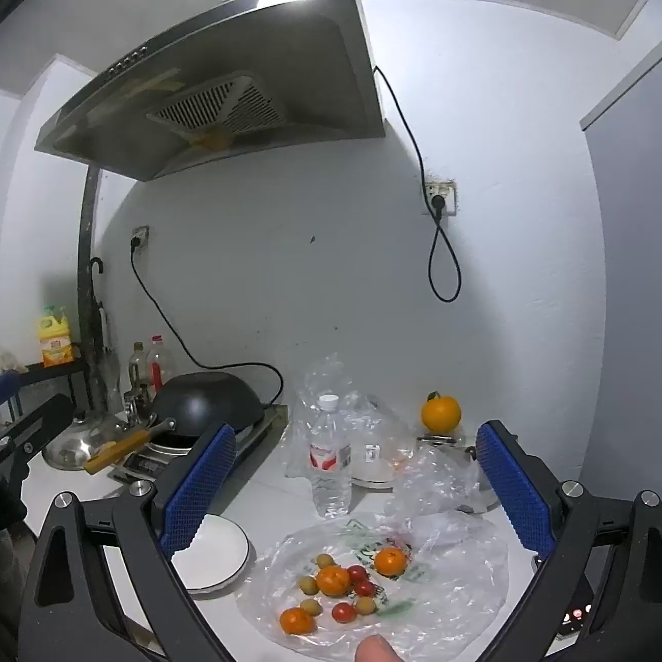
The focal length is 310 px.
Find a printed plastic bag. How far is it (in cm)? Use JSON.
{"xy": [449, 594], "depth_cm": 29.3}
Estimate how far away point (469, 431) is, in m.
0.787
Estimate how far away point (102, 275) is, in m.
0.960
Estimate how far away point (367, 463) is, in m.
0.575
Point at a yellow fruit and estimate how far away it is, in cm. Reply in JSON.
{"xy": [440, 412], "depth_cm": 68.4}
